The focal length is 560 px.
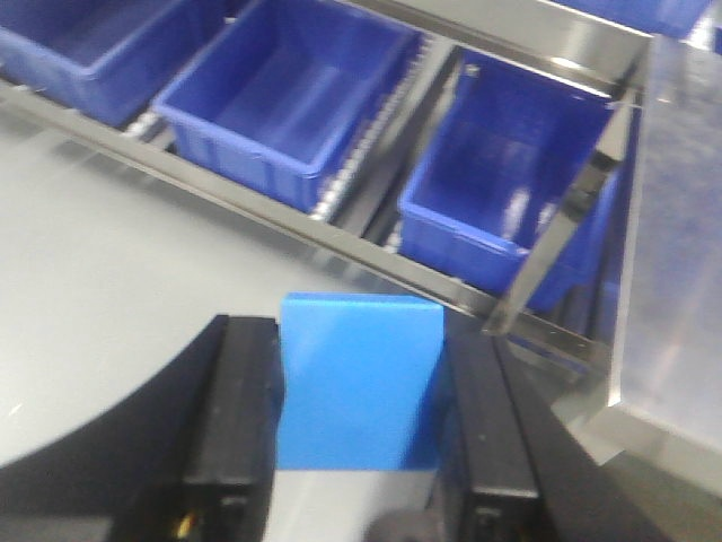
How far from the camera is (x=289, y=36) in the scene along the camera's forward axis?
4.412ft

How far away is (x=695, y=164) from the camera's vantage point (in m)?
0.493

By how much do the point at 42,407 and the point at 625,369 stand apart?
0.987 meters

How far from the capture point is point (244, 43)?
124.8cm

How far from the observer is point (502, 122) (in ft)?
4.261

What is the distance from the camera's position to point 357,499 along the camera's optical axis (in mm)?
1043

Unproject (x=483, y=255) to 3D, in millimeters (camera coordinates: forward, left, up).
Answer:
(967, -232, -17)

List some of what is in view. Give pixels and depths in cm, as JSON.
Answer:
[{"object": "grey floor", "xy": [103, 306], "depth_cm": 113.7}, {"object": "light-blue cube", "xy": [358, 395], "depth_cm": 12.0}, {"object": "shelf", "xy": [238, 192], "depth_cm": 113.7}]

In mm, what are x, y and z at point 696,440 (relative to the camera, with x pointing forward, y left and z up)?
(322, -198, -111)

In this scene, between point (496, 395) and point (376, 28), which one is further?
point (376, 28)

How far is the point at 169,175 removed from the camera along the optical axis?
4.039 feet

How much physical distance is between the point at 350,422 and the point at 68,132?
4.464 feet

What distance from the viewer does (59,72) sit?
1.141 metres

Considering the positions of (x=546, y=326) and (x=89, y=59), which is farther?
(x=89, y=59)

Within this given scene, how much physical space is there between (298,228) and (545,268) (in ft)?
1.551

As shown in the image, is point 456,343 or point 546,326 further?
point 546,326

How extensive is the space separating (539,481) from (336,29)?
51.76 inches

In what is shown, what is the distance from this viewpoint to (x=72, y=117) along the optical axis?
4.084ft
